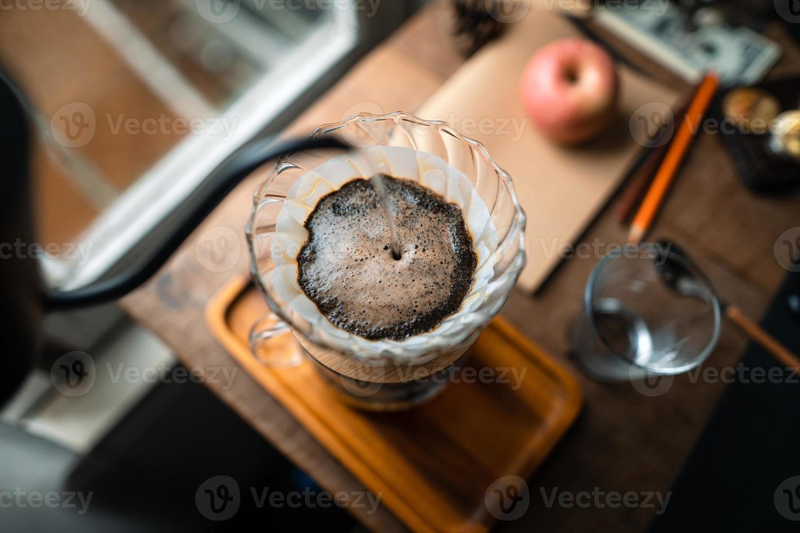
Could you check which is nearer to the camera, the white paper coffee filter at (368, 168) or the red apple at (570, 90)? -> white paper coffee filter
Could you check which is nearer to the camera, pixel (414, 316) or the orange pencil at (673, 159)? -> pixel (414, 316)
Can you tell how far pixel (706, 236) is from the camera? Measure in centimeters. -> 49
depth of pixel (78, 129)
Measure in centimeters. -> 69
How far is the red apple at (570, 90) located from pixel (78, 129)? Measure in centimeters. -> 46
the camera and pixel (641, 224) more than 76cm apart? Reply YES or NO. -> NO.
